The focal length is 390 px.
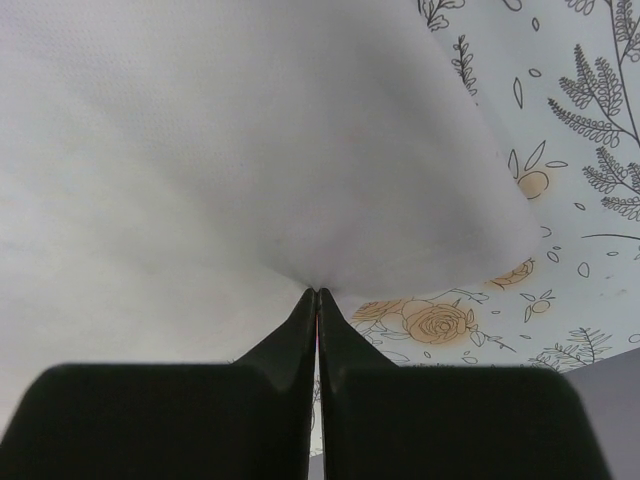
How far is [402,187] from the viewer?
0.132m

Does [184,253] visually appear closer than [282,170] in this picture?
No

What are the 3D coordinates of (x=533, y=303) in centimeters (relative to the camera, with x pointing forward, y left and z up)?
(16.6, -9.1, -2.5)

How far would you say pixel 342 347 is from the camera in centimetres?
8.8

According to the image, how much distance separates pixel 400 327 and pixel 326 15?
0.128 metres

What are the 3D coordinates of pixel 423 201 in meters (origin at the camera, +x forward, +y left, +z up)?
(0.135, -0.035, 0.015)

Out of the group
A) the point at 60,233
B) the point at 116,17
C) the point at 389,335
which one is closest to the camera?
the point at 116,17

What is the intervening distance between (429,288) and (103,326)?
0.148m

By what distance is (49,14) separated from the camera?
0.100 m

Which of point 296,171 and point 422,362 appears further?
point 422,362

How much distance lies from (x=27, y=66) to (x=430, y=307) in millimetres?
161

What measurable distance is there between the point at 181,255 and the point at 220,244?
17 millimetres

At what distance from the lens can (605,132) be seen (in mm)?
119

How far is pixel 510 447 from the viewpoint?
29 millimetres

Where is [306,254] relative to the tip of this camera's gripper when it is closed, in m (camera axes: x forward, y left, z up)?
(0.002, 0.004, 0.015)

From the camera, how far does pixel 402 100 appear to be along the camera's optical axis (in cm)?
11.3

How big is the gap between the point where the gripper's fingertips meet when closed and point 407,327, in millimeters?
52

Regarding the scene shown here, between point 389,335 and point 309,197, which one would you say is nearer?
point 309,197

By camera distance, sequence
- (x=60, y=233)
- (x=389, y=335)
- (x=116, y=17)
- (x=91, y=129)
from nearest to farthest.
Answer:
(x=116, y=17)
(x=91, y=129)
(x=60, y=233)
(x=389, y=335)

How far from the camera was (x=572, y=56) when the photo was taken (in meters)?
0.105

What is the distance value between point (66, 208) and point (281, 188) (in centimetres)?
7.9

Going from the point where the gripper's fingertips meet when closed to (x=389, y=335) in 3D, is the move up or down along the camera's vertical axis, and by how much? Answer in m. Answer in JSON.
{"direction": "down", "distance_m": 0.023}

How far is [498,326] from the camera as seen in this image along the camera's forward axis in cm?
17.6

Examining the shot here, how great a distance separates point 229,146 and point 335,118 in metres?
0.035

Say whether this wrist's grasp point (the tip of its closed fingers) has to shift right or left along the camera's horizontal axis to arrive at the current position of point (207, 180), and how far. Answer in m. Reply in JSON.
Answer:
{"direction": "left", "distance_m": 0.037}

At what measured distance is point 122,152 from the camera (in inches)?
4.98

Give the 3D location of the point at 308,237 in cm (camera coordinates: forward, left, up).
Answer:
(14.7, 0.4, 0.3)
